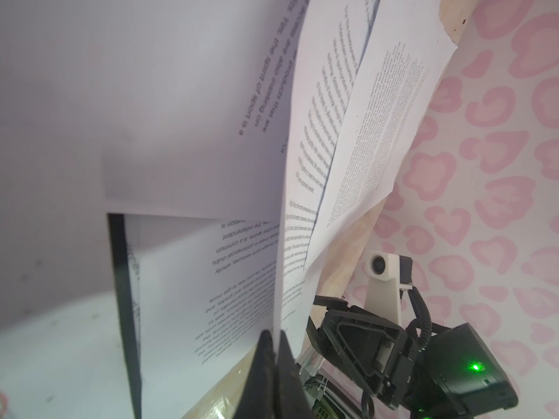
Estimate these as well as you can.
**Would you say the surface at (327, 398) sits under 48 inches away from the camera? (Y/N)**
Y

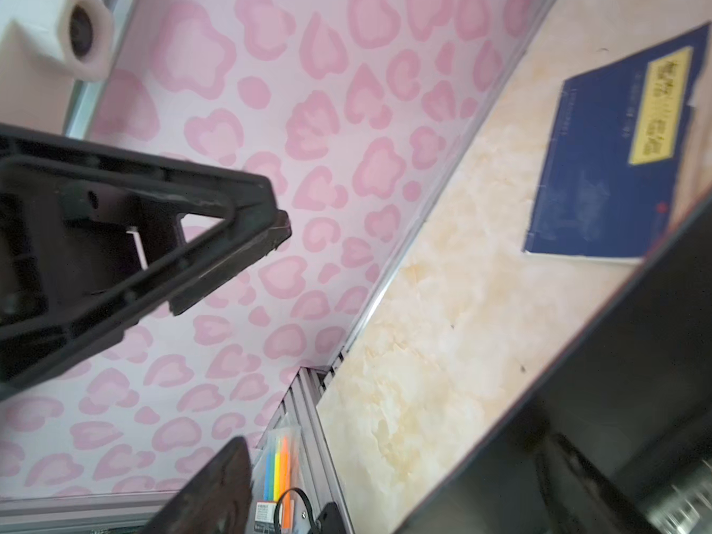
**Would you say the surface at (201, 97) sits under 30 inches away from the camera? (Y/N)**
Y

